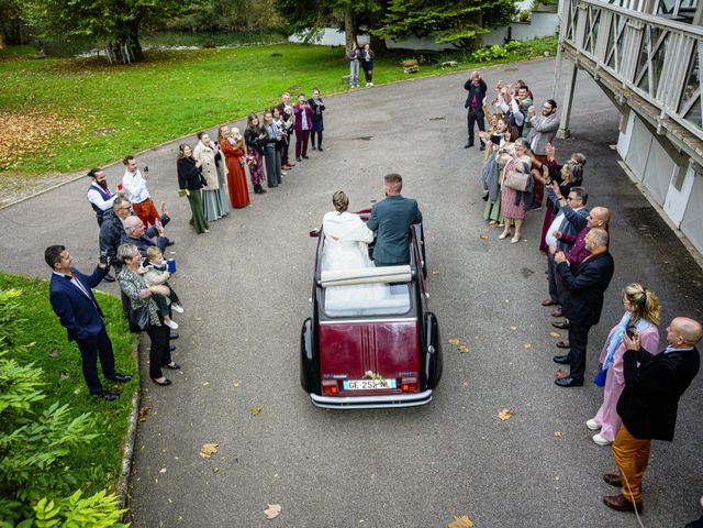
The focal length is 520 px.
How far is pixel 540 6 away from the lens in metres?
35.5

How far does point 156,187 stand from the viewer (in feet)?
47.8

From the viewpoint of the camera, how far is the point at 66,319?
21.2ft

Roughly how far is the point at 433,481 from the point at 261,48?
138 ft

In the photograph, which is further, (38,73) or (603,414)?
(38,73)

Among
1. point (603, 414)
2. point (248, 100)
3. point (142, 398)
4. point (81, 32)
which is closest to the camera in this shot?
point (603, 414)

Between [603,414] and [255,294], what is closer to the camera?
[603,414]

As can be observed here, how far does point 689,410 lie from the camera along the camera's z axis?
6.41 meters

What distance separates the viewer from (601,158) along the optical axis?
1452cm

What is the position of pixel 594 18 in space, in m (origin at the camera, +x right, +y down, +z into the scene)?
(6.00, -6.05, 12.92)

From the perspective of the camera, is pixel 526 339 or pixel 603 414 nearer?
pixel 603 414

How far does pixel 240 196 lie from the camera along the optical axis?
42.1 feet

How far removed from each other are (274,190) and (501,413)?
30.2 ft

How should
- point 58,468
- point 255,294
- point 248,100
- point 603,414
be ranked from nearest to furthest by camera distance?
point 58,468
point 603,414
point 255,294
point 248,100

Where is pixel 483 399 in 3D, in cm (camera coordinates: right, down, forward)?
(173, 177, 685)

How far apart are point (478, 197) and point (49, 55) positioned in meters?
47.0

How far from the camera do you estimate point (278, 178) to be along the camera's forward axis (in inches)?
558

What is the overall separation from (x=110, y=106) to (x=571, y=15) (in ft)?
65.0

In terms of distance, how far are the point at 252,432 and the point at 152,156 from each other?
13048 millimetres

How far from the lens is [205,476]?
6023 mm

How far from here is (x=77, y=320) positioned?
6609 mm

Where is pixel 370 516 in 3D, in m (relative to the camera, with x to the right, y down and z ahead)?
(0.20, 2.62, 5.45)

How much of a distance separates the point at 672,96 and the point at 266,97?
18.9 meters
